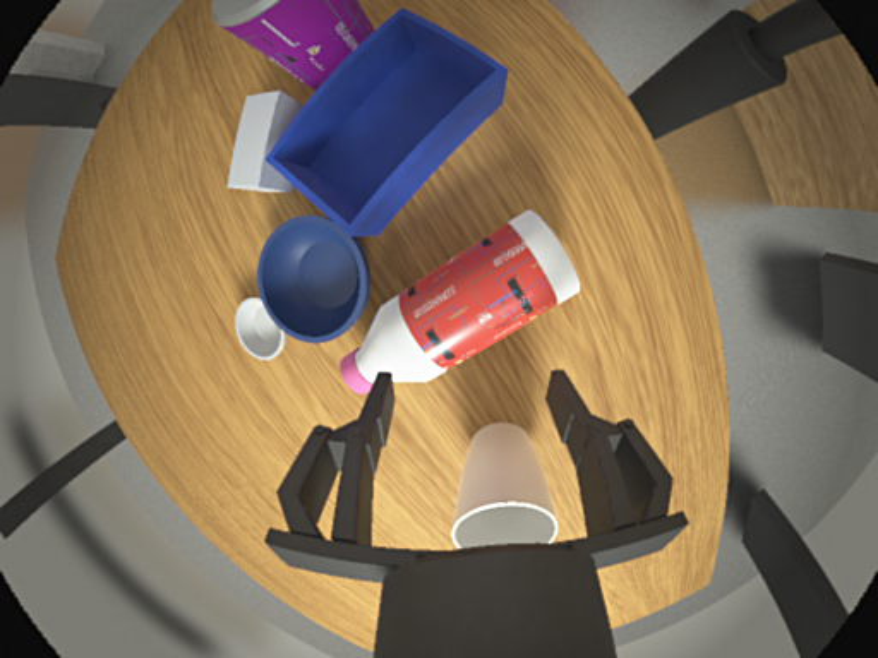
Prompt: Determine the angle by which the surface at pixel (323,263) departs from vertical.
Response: approximately 90°

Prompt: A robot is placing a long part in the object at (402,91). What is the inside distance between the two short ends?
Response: approximately 4.8 inches

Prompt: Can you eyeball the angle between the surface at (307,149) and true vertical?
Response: approximately 0°

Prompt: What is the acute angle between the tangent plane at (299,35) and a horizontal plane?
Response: approximately 90°

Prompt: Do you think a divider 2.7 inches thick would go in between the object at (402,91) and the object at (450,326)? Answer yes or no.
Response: no

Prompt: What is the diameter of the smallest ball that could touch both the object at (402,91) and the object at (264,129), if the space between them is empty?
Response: approximately 0.3 inches

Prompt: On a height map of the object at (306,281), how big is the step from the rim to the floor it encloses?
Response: approximately 1.2 inches

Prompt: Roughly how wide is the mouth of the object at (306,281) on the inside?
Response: approximately 3.1 inches

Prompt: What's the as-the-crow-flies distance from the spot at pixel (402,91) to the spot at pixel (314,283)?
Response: approximately 6.2 inches

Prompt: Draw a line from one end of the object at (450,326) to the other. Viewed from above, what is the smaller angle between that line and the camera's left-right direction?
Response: approximately 34°

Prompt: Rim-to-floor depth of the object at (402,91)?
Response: approximately 1.8 inches

